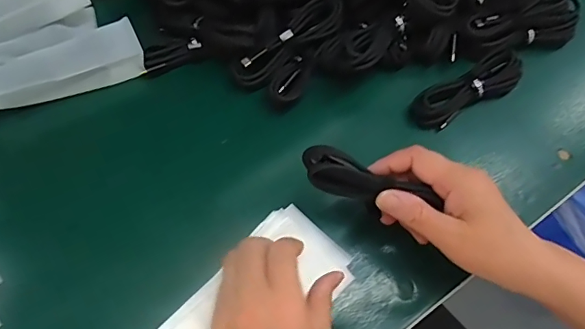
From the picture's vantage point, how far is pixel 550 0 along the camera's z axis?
17.96 inches

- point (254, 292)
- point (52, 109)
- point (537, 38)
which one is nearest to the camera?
point (254, 292)

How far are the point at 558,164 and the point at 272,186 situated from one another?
26.5cm

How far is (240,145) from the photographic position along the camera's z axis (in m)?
0.463

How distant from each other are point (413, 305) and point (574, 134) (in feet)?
0.726

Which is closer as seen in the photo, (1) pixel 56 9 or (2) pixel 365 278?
(2) pixel 365 278

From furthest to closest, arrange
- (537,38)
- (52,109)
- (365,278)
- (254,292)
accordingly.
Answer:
(537,38) → (52,109) → (365,278) → (254,292)

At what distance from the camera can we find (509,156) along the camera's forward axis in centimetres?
41.8

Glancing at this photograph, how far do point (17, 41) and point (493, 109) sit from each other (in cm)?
44.6

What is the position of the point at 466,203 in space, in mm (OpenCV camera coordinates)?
(117, 27, 313)

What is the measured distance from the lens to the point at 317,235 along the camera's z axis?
0.368 meters

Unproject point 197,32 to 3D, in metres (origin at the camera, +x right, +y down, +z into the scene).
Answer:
(-0.090, -0.122, 0.421)

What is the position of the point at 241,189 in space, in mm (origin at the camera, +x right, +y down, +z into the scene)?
(-55, 27, 472)

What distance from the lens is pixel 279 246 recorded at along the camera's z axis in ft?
0.984

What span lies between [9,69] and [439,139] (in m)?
0.391

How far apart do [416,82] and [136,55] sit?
27.0cm

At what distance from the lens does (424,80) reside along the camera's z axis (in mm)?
456

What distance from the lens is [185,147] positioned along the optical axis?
459 mm

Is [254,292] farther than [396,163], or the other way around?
[396,163]

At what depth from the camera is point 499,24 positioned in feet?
1.423

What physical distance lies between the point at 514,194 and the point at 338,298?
0.184 metres

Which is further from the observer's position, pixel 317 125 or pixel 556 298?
pixel 317 125

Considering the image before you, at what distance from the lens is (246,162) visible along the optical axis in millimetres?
467
